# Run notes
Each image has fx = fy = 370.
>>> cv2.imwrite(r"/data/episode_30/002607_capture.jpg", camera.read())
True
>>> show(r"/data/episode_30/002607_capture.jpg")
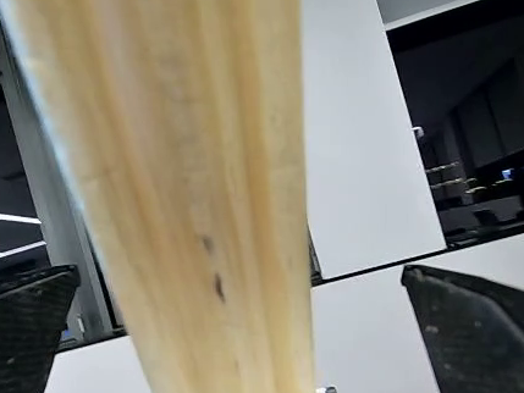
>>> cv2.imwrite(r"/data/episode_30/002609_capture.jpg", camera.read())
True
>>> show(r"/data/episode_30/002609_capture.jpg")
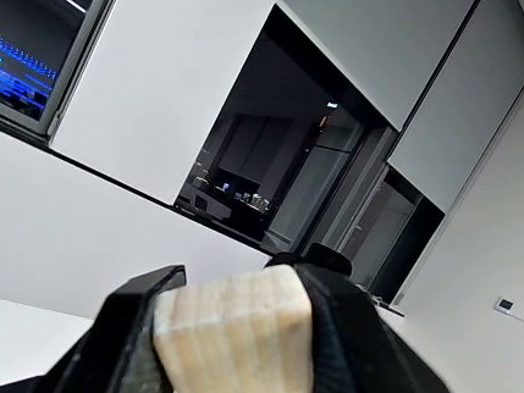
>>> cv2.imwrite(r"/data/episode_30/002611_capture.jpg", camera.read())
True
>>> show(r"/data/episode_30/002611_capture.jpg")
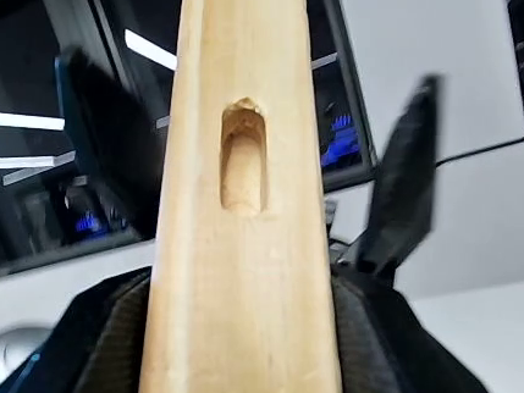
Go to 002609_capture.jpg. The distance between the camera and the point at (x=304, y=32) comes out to 161.6 centimeters.
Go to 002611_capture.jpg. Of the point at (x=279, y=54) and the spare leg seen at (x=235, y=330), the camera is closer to the spare leg seen at (x=235, y=330).
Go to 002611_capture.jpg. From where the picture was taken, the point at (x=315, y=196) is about 8.7 centimeters away.
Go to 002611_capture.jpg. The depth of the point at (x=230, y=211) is 8.2 centimeters.
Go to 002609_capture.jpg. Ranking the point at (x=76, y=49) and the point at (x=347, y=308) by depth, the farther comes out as the point at (x=76, y=49).
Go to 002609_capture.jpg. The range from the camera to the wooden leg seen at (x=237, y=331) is 6.9 centimeters.
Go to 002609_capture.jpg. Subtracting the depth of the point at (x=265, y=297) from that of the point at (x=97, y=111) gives 113.0 centimeters.
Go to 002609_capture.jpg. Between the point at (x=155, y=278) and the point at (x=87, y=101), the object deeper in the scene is the point at (x=87, y=101).
